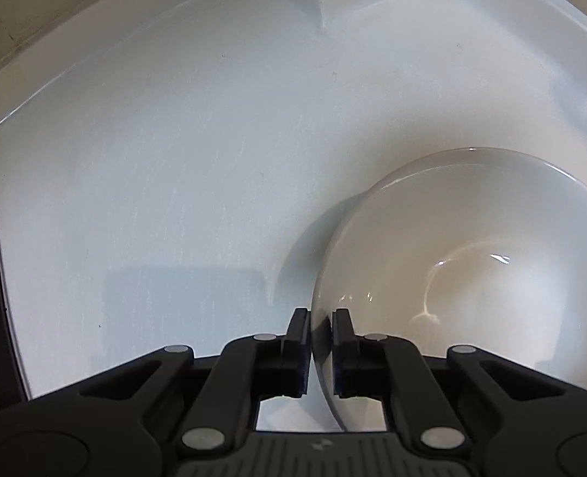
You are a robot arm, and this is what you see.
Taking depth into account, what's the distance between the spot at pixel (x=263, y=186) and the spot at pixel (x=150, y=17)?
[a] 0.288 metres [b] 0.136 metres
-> a
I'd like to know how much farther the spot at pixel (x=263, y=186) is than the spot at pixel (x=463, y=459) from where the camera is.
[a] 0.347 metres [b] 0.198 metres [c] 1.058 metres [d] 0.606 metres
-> b
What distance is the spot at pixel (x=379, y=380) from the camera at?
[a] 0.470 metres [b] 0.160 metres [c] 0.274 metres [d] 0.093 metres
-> d
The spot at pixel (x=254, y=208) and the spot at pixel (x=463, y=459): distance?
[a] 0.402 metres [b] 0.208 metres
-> b
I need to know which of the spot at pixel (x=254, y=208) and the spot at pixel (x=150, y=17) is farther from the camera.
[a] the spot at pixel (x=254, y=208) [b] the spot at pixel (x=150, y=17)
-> b
